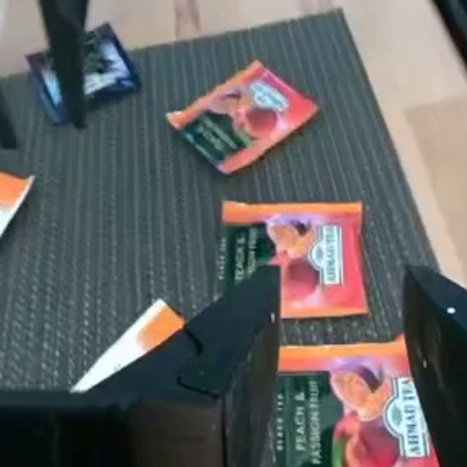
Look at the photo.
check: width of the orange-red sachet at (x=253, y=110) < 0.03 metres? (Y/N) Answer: N
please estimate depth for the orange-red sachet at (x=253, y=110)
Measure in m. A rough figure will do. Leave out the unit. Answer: 0.34
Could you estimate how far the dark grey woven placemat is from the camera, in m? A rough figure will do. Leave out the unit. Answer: 0.30
